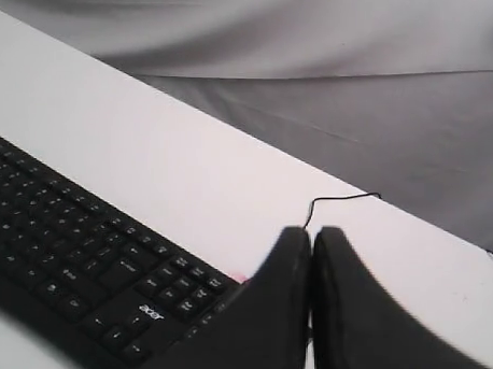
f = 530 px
> Distance, please: fingertips to the keyboard @ (110,292). Roughly is fine.
0.36 m.
